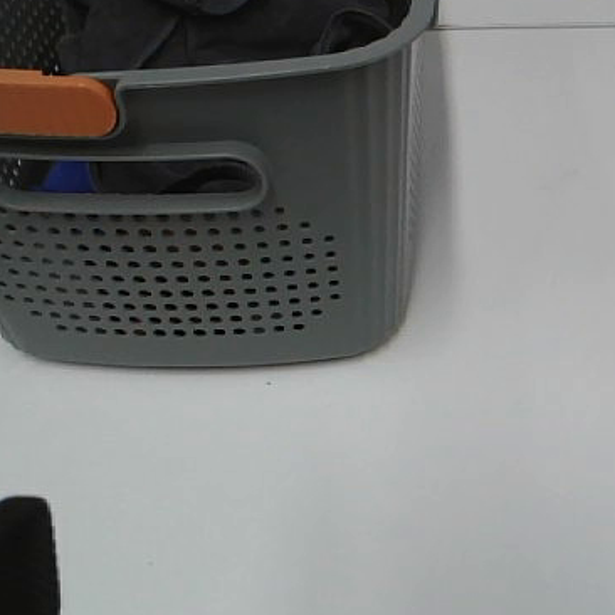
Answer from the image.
Input: Along the gripper's pointing direction, would the grey perforated basket at [197, 261] lie beyond a 500 mm advance?
Output: No.
Input: left or right of the jaws: the grey perforated basket at [197, 261]
Output: Left.
